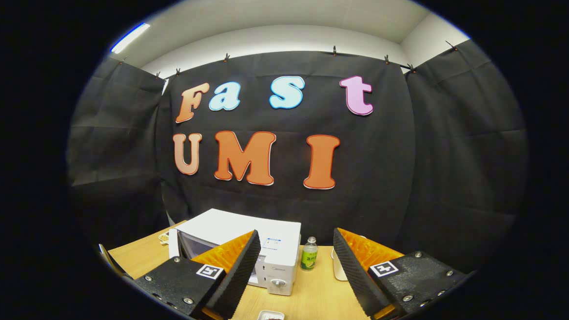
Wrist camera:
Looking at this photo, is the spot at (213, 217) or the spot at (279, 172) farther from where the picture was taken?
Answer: spot at (279, 172)
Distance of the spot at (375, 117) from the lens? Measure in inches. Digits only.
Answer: 27.9
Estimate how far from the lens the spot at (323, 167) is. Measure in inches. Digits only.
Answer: 29.8
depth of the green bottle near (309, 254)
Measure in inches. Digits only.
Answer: 19.0
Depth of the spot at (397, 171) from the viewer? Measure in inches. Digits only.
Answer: 26.4
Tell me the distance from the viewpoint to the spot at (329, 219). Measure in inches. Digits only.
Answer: 29.6
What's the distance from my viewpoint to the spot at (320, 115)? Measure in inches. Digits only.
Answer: 29.3
